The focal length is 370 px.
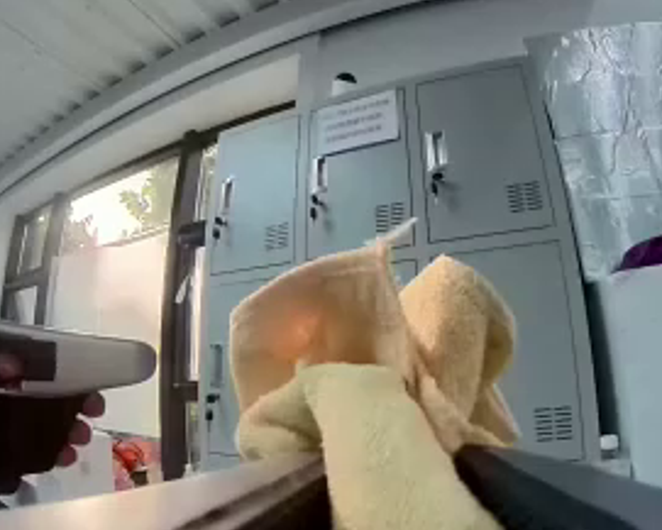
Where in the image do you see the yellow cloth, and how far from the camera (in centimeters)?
(355, 333), 11.2 centimeters

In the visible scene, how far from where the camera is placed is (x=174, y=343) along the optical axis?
1.956m

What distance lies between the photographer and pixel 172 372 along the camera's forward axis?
1.933 m

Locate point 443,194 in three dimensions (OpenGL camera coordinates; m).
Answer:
(0.236, 0.152, -0.752)

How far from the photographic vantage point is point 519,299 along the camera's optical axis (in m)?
0.633

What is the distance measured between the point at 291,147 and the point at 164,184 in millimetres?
1699

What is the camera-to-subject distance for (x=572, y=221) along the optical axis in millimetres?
634

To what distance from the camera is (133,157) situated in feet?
8.245

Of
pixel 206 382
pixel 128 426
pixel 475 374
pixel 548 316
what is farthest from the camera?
pixel 128 426

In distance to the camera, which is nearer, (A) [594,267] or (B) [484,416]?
(B) [484,416]

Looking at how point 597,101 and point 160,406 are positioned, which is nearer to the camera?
point 597,101

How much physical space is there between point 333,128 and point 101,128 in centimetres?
220.3

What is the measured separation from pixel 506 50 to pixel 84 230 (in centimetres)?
301.6

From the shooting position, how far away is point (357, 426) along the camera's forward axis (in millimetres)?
86

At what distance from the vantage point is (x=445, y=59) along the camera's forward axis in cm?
135.9

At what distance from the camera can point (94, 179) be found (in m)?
2.751

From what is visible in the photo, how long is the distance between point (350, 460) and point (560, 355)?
0.651 metres

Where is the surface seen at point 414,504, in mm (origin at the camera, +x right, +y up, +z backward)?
(16, -52, -70)
